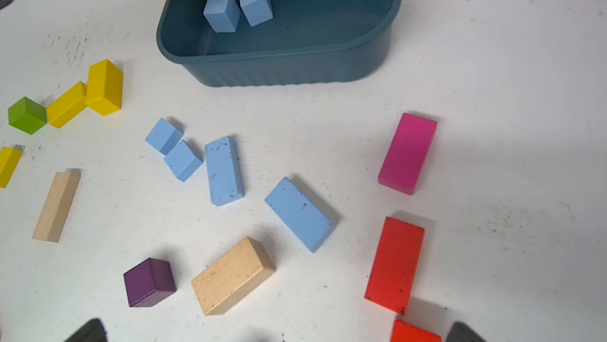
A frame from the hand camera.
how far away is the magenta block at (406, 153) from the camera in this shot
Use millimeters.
Around 266 millimeters.
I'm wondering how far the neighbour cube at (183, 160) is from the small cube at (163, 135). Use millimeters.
Around 42 millimeters.
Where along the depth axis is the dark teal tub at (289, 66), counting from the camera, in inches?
Around 11.8 inches.
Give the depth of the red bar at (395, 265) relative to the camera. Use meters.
Around 0.238 meters.
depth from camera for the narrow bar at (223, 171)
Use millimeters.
Around 314 millimeters.
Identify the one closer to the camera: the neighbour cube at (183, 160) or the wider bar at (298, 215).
The wider bar.
